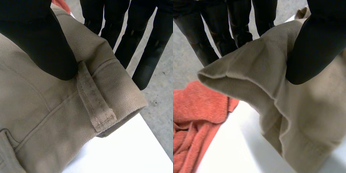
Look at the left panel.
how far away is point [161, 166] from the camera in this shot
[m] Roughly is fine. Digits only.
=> 0.44
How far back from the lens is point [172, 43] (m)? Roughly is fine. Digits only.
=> 0.50
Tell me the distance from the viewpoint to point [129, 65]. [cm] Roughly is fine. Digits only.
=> 60
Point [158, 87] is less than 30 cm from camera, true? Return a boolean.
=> false
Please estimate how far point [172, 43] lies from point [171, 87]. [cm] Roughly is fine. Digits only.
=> 16
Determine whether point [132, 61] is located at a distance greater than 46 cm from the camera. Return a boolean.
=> true
